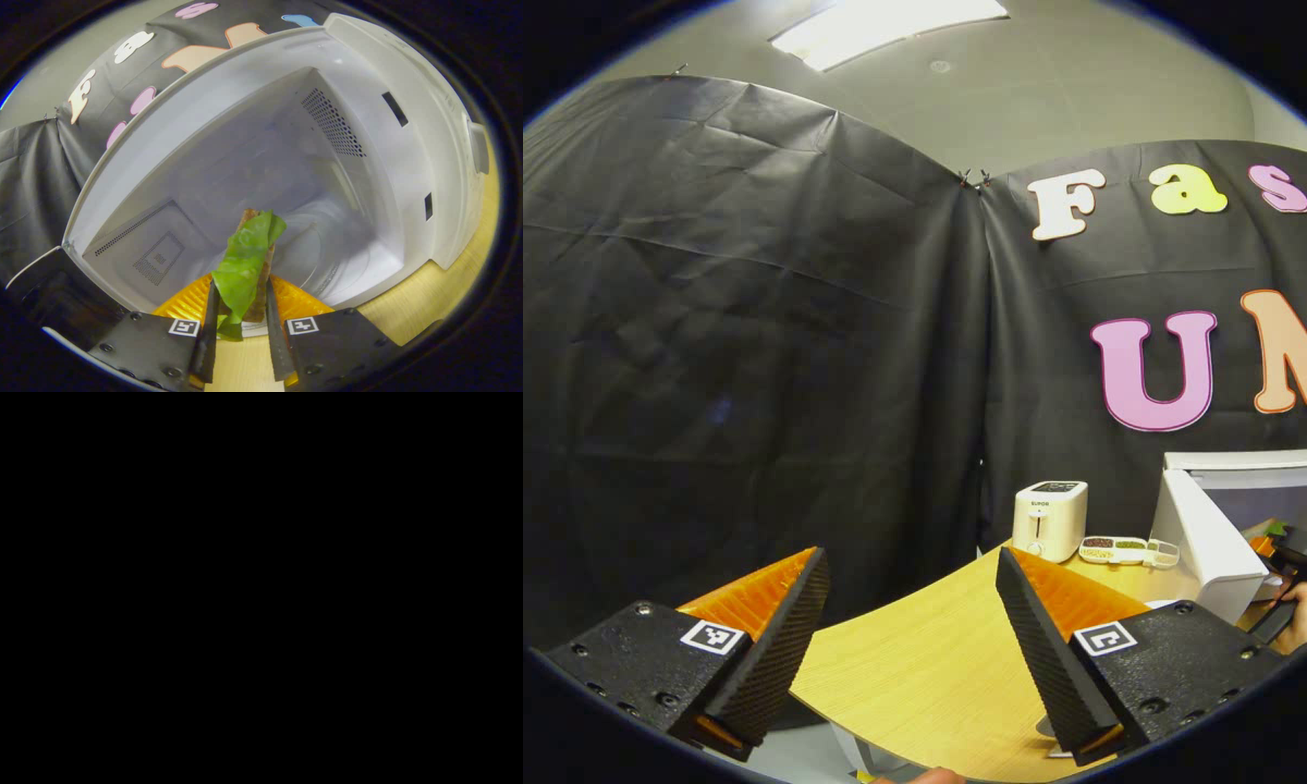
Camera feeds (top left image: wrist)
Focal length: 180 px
depth of the food at [246, 266]
102 millimetres.
Tell me the distance between the camera and pixel [103, 226].
99 millimetres.
Estimate how far the food at [246, 266] lies from pixel [123, 93] in the physical scene.
710 millimetres.
Distance from pixel [232, 155] to pixel [176, 81]?
265 millimetres.
Guess how far pixel [104, 202] is from the lens.
87 millimetres.
Pixel [147, 107] vs pixel [232, 155]: is the first one farther from the camera?
No.
